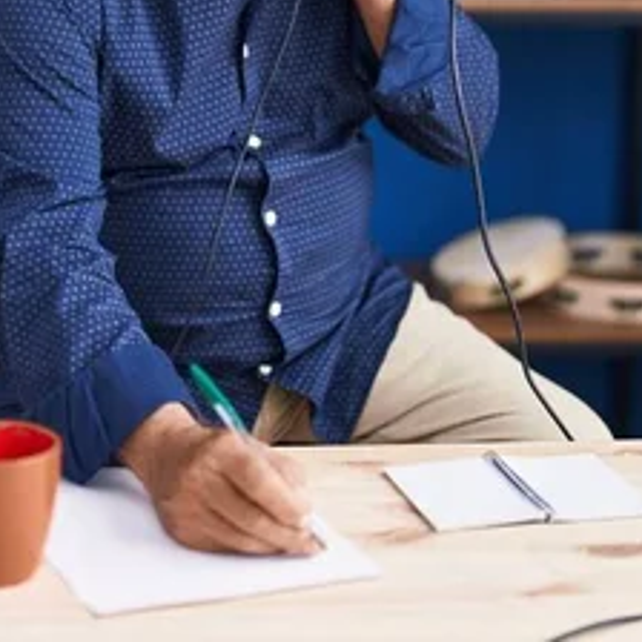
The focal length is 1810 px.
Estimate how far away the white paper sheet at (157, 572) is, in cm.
113.6
